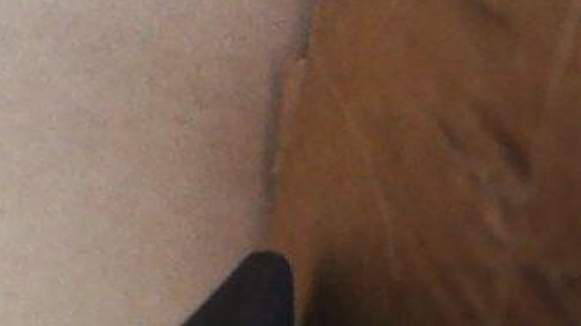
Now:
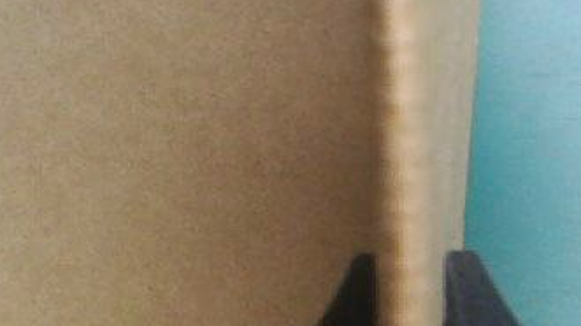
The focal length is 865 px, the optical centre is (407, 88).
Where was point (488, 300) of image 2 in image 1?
on the gripper
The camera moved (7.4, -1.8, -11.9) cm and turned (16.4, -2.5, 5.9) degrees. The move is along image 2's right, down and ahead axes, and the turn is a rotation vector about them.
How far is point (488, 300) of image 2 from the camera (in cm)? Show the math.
Match in image 1: it moves with the camera, so can't triangulate
Depth by eye ~ 10.3 cm
